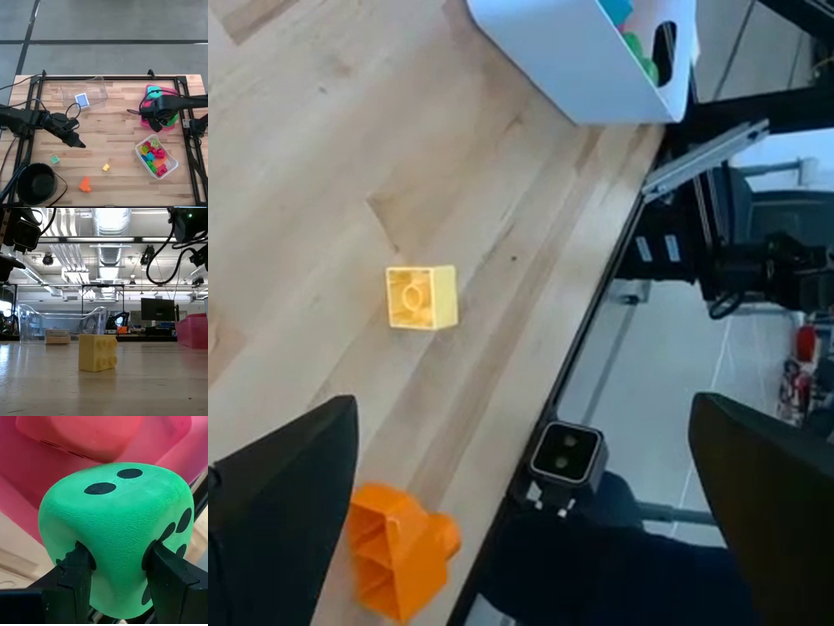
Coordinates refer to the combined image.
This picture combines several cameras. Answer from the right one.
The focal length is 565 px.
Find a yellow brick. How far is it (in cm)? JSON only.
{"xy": [422, 296], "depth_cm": 28.9}
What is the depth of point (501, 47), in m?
0.366
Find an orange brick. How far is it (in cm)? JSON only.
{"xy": [396, 543], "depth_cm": 27.1}
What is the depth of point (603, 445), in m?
0.411
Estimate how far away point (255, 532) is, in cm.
6.7
